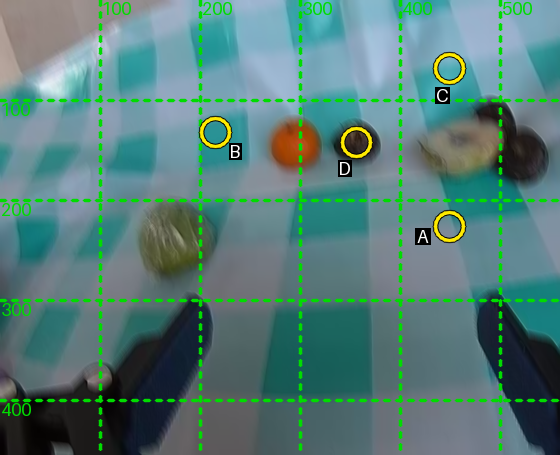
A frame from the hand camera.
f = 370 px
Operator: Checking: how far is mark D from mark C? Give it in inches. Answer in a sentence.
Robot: I get 4.5 inches.
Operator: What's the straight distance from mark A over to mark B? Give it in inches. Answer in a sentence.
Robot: They're about 10.1 inches apart.
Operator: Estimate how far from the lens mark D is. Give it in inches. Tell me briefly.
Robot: Around 11.8 inches.
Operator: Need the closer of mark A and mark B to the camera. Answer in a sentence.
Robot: Mark A is closest.
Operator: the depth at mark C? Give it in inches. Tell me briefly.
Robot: Roughly 11.4 inches from the viewpoint.
